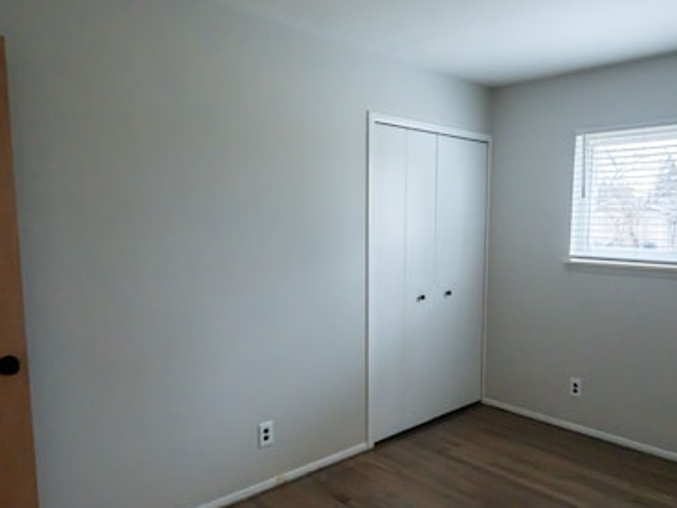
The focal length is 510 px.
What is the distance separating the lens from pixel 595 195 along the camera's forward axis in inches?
131

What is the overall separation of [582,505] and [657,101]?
238cm

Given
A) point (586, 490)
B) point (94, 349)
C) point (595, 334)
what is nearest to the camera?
point (94, 349)

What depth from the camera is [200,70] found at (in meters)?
2.46

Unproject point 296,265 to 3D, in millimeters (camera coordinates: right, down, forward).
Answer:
(-220, 65, 2829)

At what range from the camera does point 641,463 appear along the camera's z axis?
2.89 meters

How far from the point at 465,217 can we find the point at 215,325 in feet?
6.72

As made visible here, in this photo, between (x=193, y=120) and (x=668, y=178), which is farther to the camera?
(x=668, y=178)

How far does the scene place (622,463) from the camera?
9.50 feet

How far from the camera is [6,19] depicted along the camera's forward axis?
6.62 ft

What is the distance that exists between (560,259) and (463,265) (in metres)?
0.70

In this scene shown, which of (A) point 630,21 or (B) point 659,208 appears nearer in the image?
(A) point 630,21

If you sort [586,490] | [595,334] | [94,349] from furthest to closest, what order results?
[595,334] > [586,490] > [94,349]

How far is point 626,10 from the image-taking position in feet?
7.58

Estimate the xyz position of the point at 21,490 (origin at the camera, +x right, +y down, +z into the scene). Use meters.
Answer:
(-1.15, 0.87, 1.95)

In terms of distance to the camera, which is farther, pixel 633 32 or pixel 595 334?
pixel 595 334

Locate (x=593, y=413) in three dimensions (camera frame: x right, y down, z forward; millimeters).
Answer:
(1759, 1098, 3273)

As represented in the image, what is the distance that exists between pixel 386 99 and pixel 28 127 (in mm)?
1896

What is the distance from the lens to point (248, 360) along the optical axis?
8.75 feet

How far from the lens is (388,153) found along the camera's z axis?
3.20m

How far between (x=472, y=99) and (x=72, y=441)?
3.20 m

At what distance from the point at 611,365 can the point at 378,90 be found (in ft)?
7.66

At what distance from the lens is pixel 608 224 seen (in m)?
3.27
